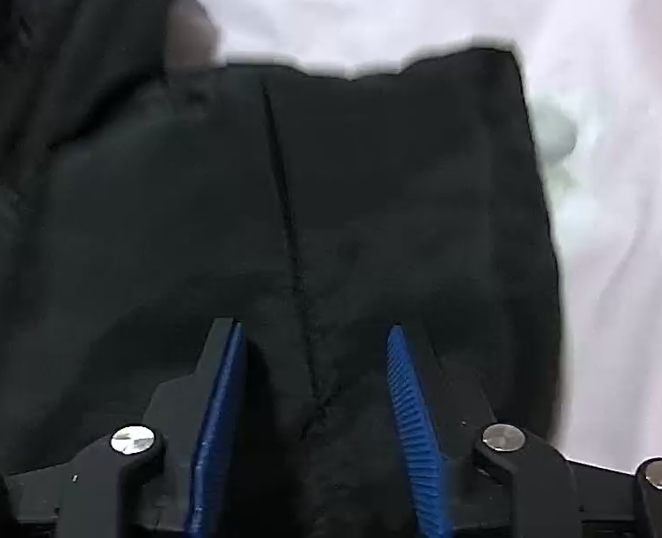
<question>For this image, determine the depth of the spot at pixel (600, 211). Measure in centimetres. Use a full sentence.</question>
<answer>The z-distance from the camera to the spot at pixel (600, 211) is 18.5 centimetres.</answer>
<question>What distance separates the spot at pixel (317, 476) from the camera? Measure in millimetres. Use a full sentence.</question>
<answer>The estimated depth of the spot at pixel (317, 476) from the camera is 125 millimetres.</answer>
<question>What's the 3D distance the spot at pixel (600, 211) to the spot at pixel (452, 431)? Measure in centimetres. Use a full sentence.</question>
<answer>The straight-line distance between the spot at pixel (600, 211) and the spot at pixel (452, 431) is 13.9 centimetres.</answer>
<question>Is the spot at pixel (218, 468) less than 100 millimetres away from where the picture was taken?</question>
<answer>yes</answer>
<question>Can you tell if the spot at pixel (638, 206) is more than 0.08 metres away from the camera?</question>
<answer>yes</answer>
